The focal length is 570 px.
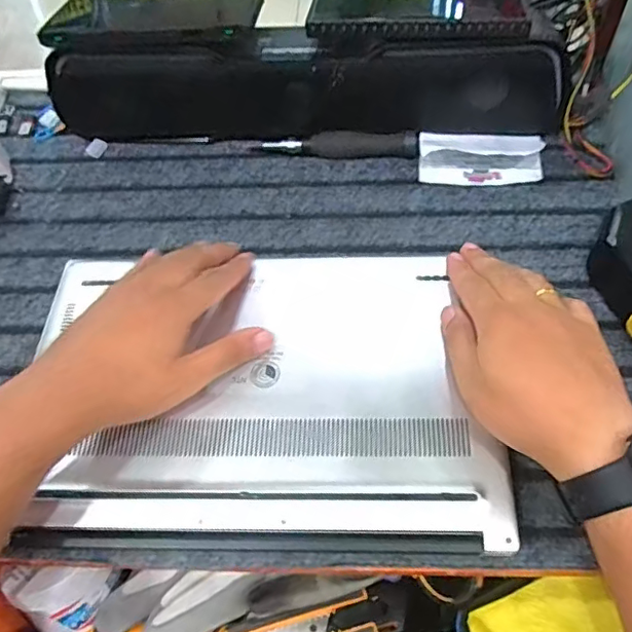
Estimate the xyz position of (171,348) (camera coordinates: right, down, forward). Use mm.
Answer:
(-86, 20, 345)

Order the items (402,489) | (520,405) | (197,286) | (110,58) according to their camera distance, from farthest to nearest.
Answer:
(110,58)
(197,286)
(402,489)
(520,405)

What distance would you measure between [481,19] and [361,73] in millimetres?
97

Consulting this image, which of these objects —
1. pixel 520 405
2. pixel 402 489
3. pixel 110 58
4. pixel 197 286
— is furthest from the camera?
pixel 110 58

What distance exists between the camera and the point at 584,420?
0.926ft

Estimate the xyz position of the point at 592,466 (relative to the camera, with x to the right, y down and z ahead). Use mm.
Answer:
(137, 74, 274)

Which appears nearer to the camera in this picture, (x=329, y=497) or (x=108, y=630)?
(x=329, y=497)

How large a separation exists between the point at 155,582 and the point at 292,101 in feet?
1.32

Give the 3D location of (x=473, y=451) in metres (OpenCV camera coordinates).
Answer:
(0.096, 0.083, 0.340)

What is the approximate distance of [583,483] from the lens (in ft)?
0.91

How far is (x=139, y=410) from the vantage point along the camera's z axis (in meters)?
0.34

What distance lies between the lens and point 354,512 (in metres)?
0.33

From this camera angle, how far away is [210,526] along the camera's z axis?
33.8 cm

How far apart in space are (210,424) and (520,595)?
23.1 centimetres

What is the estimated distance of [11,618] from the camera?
0.45 m

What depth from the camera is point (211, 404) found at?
14.68 inches

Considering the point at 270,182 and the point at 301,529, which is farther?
the point at 270,182

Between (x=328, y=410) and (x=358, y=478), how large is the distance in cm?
4.8

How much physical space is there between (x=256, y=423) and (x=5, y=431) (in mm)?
139

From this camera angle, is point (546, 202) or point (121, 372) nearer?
point (121, 372)

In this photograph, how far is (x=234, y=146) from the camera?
0.52 m

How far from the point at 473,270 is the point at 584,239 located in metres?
0.11

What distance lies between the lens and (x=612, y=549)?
0.26 meters
